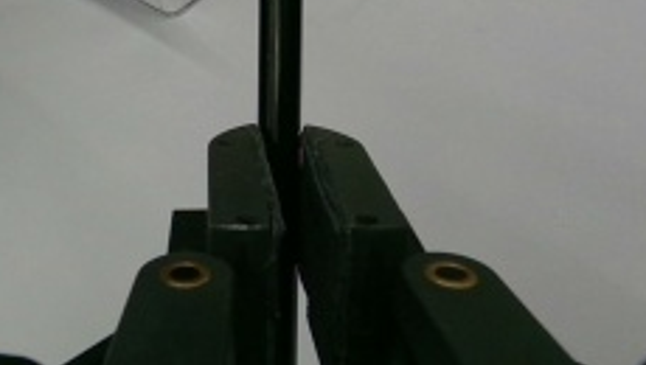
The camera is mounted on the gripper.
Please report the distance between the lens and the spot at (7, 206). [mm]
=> 245 mm or so.
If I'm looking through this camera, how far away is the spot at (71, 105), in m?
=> Looks like 0.278 m.
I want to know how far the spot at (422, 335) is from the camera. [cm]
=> About 6.8 cm.
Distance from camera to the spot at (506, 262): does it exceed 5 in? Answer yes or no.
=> yes
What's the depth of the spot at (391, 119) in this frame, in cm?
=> About 27.7 cm.
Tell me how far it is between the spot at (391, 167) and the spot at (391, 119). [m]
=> Straight line: 0.026 m.
